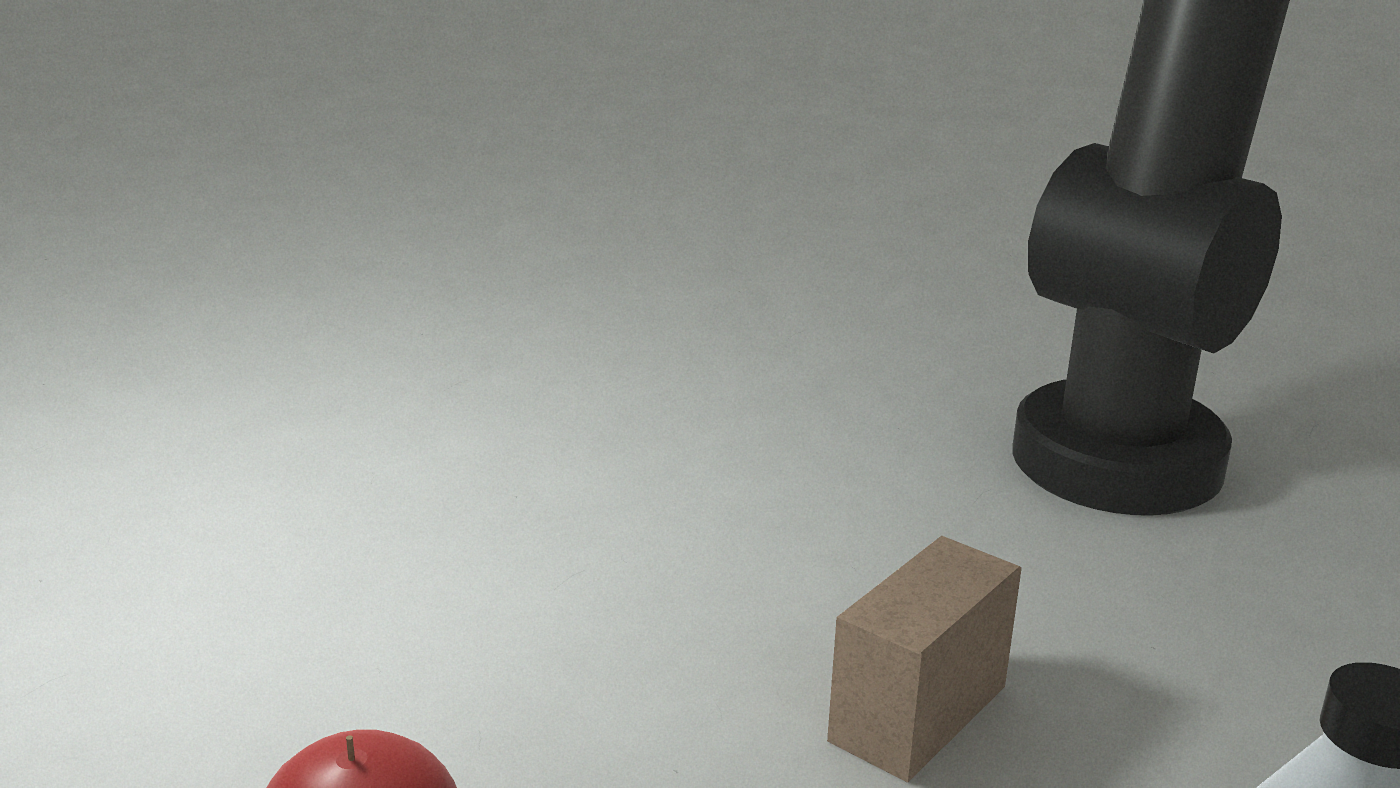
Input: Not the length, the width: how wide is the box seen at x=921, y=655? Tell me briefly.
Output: 120 mm or so.
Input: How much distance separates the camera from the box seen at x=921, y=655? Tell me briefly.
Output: I'd estimate 611 mm.
